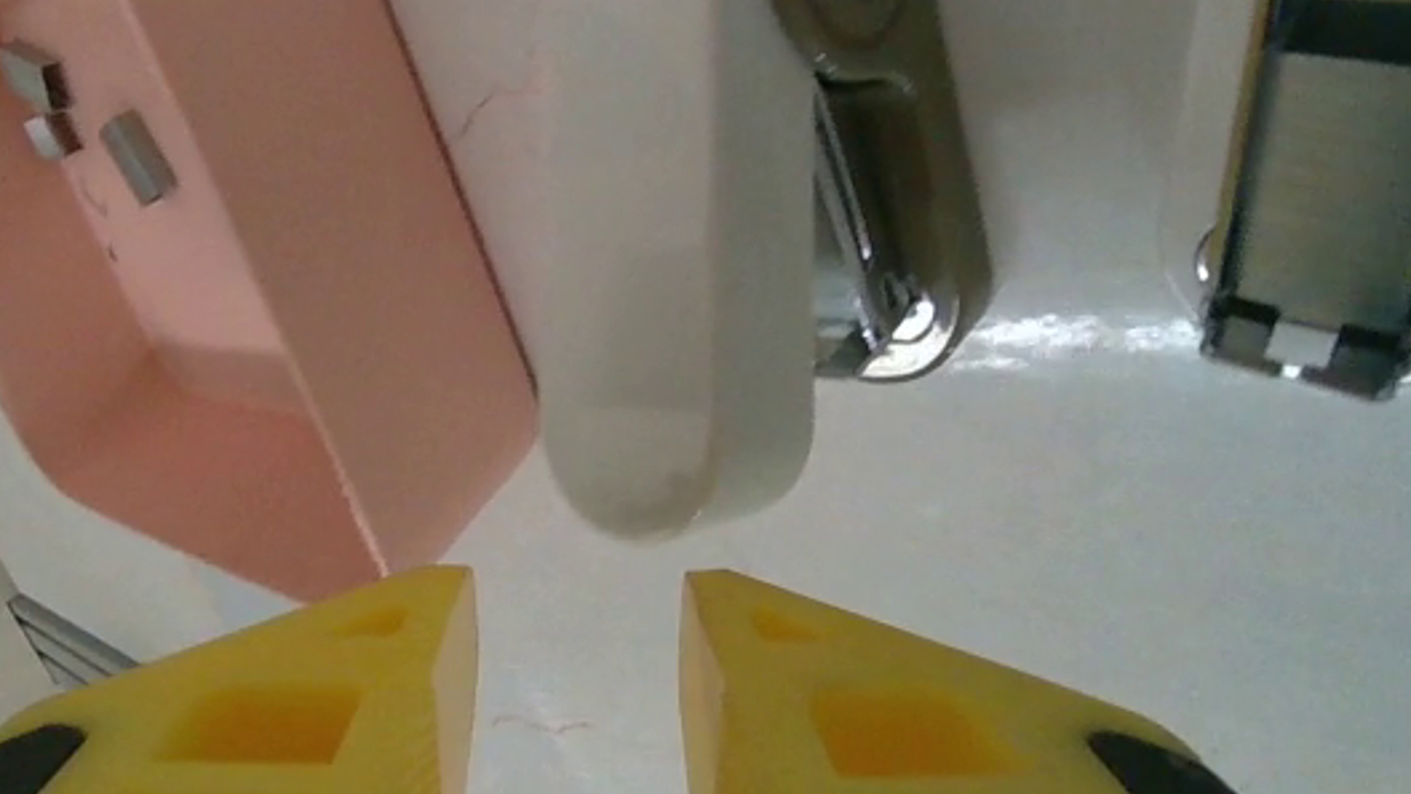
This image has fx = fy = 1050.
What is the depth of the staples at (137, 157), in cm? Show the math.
True span ≈ 2.1 cm
Endpoints: (115, 119), (162, 197)
Span in the image = sqrt((162 - 115)^2 + (197 - 119)^2) = 91 px
Depth = focal length * true span / span in the image = 1050 * 2.1 / 91 = 24.2 cm
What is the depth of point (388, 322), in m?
0.160
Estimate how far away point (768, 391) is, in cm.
10.4
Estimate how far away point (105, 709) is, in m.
0.065
